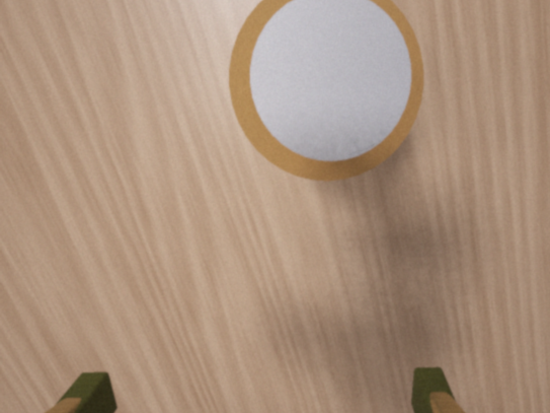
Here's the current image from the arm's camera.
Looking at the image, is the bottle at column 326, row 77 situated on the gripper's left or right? right
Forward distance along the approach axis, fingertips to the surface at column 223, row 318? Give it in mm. 120
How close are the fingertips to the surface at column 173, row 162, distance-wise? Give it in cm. 14.1
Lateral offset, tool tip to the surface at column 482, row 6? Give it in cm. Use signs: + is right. +9.0
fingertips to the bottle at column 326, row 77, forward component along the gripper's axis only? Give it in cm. 0.7
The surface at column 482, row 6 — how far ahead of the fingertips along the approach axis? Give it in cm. 12.4
